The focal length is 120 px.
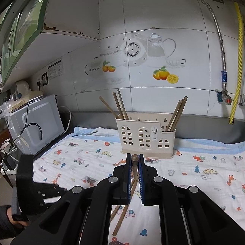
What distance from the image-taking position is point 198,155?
0.344 meters

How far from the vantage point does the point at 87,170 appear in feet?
1.193

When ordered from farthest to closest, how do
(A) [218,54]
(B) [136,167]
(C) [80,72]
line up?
(C) [80,72], (A) [218,54], (B) [136,167]

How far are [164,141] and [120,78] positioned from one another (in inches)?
12.38

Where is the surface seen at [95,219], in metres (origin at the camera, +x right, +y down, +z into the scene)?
(-0.015, 0.048, 0.042)

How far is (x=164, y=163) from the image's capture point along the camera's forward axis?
0.345 metres

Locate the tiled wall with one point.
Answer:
[217,108]

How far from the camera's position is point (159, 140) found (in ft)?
1.137

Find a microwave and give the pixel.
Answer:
[36, 124]

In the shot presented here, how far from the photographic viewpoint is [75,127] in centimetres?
64.4

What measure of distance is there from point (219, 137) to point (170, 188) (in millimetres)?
492

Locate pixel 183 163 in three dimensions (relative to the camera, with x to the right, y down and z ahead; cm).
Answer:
(19.7, 13.5, 32.6)

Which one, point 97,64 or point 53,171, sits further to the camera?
point 97,64

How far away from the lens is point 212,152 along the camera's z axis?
0.331m

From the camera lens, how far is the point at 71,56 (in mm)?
517

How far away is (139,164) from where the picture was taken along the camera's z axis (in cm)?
10.4

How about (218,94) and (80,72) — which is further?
(80,72)

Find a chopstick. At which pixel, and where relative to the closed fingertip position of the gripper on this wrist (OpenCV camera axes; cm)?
(134, 160), offset (-0.1, -0.4, -1.3)

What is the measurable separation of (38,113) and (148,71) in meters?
0.552

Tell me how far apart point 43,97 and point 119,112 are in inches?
18.31
